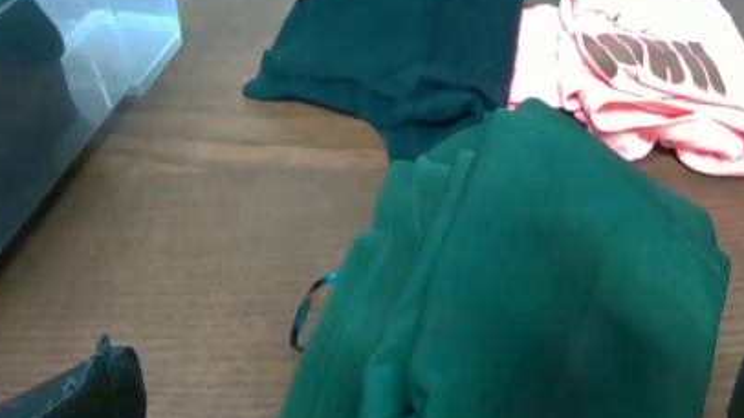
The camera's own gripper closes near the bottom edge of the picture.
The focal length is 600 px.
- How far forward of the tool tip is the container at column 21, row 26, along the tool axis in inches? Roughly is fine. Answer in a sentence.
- The gripper's remaining advance to be level with the container is 7 inches.
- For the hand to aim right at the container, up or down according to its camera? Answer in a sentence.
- The gripper, to aim squarely at the container, must move in the image up.
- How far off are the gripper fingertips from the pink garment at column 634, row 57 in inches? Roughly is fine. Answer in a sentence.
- The separation between the fingertips and the pink garment at column 634, row 57 measures 11 inches.
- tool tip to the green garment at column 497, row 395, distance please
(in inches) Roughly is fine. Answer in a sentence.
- Right now, the green garment at column 497, row 395 is 3 inches from the gripper tips.
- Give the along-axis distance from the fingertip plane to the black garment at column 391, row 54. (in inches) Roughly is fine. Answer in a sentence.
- For the fingertips to be even with the black garment at column 391, row 54, the arm must advance 11 inches.
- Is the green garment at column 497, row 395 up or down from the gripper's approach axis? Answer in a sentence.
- For pointing at the green garment at column 497, row 395, the required vertical shift in the end effector's frame is down.
